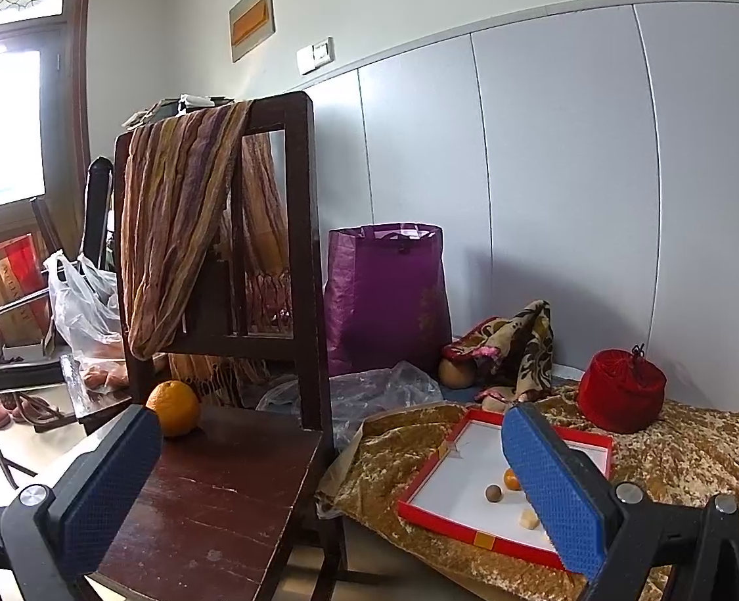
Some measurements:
The point at x=330, y=12 — depth?
(1) 25.7 inches
(2) 40.6 inches
Answer:
(2) 40.6 inches
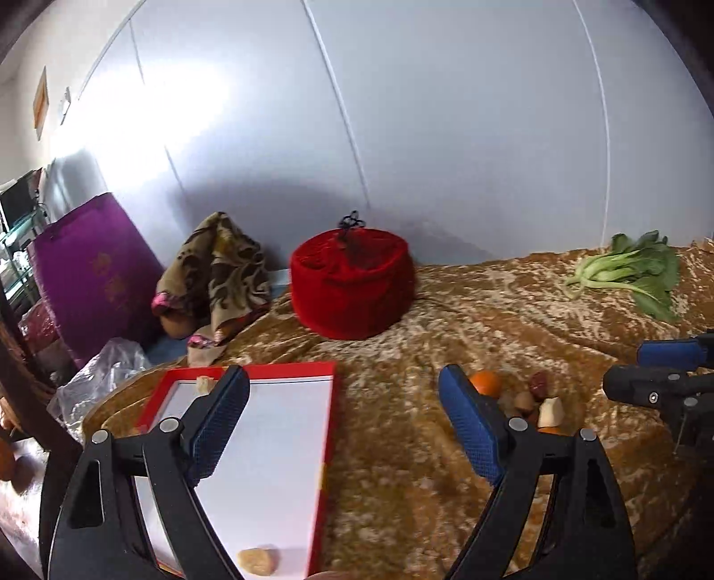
The point at x=311, y=308 — depth?
(1) 2.9 inches
(2) 28.5 inches
(3) 6.2 inches
(4) 13.3 inches
Answer:
(4) 13.3 inches
